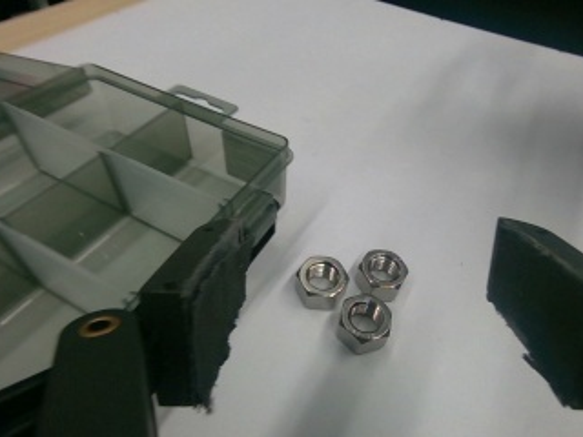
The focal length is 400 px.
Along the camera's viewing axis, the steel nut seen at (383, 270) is 18.8 cm out.
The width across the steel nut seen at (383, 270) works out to 2.1 cm.
